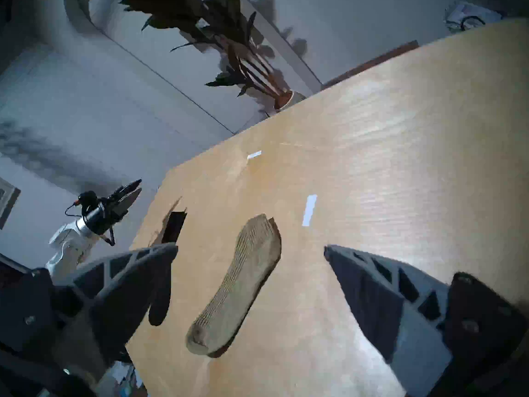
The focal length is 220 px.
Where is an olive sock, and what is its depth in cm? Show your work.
Pixel: (239, 285)
Endpoints: (202, 355), (273, 219)
Size in pixels = √((273 - 202)² + (355 - 219)²) = 153 px
True size ≈ 21.1 cm
Distance = focal length · true size / size in pixels = 220 · 21.1 / 153 = 30.3 cm
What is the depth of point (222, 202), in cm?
47.5
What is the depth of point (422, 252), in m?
0.169
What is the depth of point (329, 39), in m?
1.501
